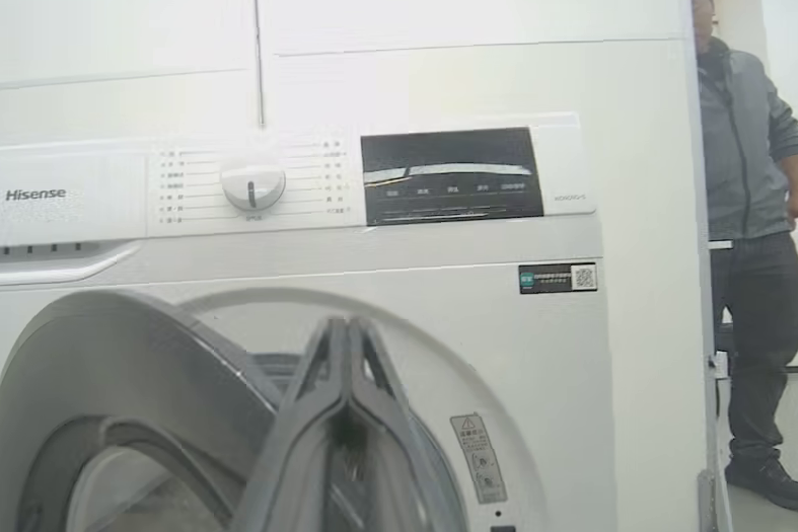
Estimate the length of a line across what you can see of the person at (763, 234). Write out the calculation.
True size ~ 123.7 cm
Endpoints: (751, 54), (782, 507)
Size in the image = sqrt((782 - 751)**2 + (507 - 54)**2) = 454 px
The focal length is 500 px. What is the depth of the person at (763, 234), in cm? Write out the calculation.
Depth = focal length * true size / size in the image = 500 * 123.7 / 454 = 136.2 cm
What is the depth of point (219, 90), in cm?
99.9
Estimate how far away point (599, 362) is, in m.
0.398
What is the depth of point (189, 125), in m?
0.995
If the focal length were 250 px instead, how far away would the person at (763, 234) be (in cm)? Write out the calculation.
Depth = focal length * true size / size in the image = 250 * 123.7 / 454 = 68.1 cm
